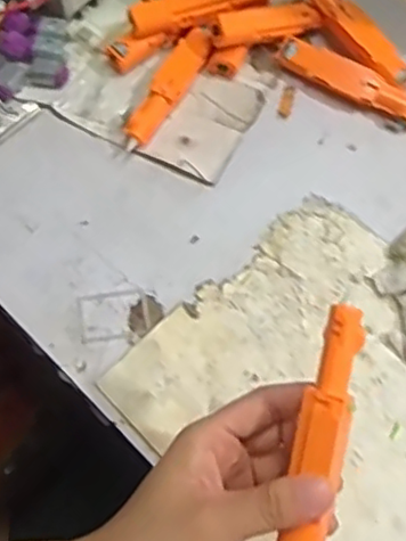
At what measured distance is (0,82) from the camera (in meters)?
0.494

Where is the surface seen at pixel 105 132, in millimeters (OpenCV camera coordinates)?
(-72, -102, 497)

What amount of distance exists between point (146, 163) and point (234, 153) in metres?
0.065

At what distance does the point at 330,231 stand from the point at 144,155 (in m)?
0.143

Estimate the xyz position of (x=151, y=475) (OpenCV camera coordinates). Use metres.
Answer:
(-0.024, 0.095, 0.322)

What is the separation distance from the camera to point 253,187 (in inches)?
19.14

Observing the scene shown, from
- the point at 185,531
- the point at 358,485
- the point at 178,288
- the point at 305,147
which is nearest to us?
the point at 185,531

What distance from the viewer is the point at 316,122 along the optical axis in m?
0.511

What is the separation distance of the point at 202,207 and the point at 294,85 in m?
0.129

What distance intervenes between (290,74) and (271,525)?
345mm

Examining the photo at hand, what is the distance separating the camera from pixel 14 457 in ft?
2.331

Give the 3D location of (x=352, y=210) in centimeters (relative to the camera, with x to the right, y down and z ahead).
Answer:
(10.5, -4.3, 48.5)

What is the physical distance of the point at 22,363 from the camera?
92.0 centimetres

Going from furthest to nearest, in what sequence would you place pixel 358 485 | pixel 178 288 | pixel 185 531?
pixel 178 288 > pixel 358 485 > pixel 185 531

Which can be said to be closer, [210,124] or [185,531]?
[185,531]

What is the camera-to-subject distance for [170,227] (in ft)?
1.545

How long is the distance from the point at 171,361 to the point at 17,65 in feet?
0.833

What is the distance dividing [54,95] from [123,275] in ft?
0.516

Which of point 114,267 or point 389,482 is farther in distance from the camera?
point 114,267

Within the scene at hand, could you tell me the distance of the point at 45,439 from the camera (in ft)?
2.345

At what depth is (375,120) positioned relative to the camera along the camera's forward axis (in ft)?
1.681

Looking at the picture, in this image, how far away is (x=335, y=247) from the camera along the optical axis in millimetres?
472

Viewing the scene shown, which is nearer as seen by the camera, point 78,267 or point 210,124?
point 78,267
